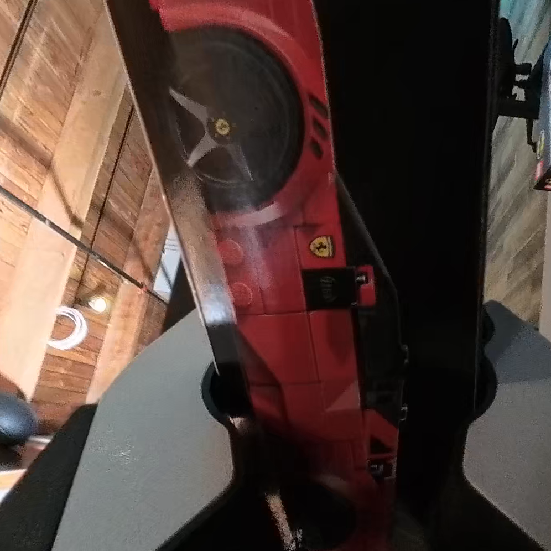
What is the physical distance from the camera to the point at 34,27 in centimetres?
355.2

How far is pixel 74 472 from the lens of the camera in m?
0.078

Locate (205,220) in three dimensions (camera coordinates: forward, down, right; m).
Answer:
(0.079, -0.008, -0.010)

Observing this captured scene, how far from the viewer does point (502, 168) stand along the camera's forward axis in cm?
375.3

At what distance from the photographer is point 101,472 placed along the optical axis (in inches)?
3.04

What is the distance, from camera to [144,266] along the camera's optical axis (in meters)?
4.809

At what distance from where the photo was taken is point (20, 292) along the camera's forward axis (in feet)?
11.117

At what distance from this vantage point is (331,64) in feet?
0.223

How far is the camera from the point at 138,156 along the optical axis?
16.134ft

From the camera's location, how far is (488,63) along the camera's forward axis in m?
0.064
